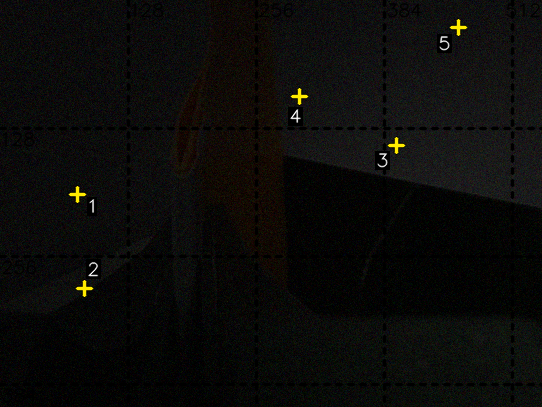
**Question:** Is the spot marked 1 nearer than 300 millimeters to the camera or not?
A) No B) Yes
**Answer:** A) No

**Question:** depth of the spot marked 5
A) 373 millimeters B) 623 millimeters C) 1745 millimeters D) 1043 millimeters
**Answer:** A) 373 millimeters

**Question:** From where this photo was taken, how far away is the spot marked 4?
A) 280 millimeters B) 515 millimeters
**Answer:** B) 515 millimeters

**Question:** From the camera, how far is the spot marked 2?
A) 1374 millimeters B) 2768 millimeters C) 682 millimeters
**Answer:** C) 682 millimeters

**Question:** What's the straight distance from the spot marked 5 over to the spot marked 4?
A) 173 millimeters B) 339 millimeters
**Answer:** A) 173 millimeters

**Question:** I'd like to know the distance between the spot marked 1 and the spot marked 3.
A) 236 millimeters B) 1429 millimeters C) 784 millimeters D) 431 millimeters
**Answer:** D) 431 millimeters

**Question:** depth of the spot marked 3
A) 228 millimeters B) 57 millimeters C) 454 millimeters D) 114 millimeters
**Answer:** C) 454 millimeters

